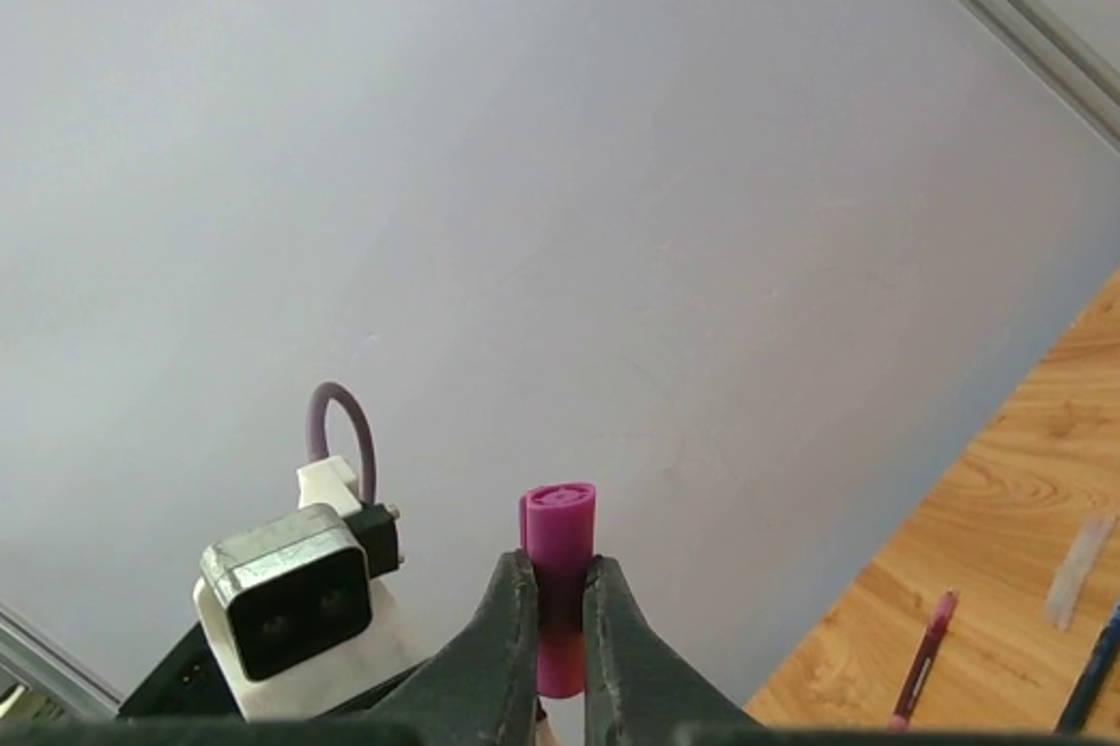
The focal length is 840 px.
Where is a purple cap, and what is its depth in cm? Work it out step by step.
Pixel: (557, 512)
Edges: (557, 484), (557, 697)
Size in pixels = 697 - 484 = 213 px
Actual size ≈ 3.6 cm
Distance from the camera = focal length · actual size / size in pixels = 840 · 3.6 / 213 = 14.2 cm
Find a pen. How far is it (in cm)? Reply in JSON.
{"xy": [1110, 639], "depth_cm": 43.6}
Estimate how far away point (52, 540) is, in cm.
74.6
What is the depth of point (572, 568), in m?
0.138
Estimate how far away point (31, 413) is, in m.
0.731
